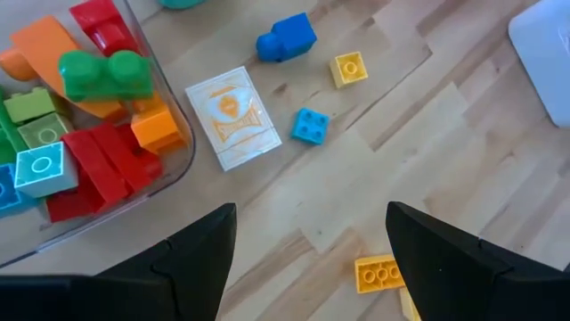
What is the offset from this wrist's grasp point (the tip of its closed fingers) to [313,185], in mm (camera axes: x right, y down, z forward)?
(20, 6, 219)

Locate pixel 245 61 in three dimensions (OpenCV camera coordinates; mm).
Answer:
(-47, -113, 318)

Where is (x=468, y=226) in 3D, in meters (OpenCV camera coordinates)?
(0.237, 0.083, 0.375)

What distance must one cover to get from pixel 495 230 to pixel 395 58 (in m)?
0.267

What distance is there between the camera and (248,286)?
305 millimetres

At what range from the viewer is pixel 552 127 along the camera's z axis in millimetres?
420

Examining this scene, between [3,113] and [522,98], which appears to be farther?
[522,98]

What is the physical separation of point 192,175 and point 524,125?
455 millimetres

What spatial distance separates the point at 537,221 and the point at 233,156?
1.418 feet

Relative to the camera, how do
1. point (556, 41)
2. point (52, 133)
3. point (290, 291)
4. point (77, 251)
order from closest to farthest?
point (52, 133) → point (77, 251) → point (290, 291) → point (556, 41)

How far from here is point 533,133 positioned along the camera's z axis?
0.411m

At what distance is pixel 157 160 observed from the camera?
0.879 feet

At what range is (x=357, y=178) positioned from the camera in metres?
0.342

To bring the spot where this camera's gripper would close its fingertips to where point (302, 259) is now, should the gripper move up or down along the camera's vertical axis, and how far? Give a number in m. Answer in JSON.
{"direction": "down", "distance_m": 0.087}

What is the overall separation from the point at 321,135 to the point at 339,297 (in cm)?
18.5

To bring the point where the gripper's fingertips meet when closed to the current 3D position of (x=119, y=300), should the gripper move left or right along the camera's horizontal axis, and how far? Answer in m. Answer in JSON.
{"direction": "left", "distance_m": 0.036}

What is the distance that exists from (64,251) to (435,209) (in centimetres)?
40.9

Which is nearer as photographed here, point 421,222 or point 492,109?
point 421,222

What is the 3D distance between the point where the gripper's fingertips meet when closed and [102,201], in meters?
0.207

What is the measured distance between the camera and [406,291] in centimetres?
33.4

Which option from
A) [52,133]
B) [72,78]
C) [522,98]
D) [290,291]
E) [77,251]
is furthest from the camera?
[522,98]

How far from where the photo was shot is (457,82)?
1.261 feet

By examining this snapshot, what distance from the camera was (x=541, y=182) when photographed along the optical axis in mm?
409

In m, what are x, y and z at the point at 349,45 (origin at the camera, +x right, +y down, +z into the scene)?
(0.075, -0.144, 0.349)

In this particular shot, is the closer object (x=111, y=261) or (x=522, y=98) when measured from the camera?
(x=111, y=261)

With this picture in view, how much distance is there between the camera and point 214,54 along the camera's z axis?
310 mm

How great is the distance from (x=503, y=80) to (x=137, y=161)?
18.77 inches
